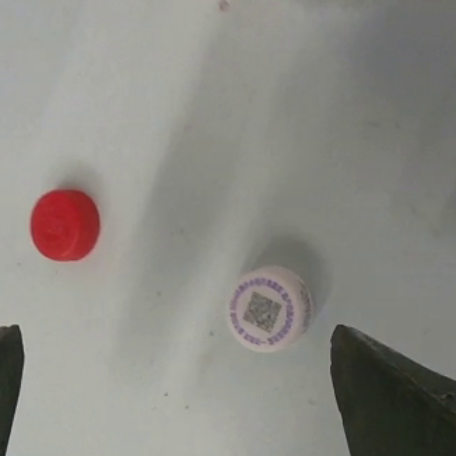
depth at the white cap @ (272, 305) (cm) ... 19.1
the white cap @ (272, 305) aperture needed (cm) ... 3.0
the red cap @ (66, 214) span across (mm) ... 31
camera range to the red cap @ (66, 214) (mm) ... 233
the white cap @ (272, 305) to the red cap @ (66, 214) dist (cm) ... 9.8
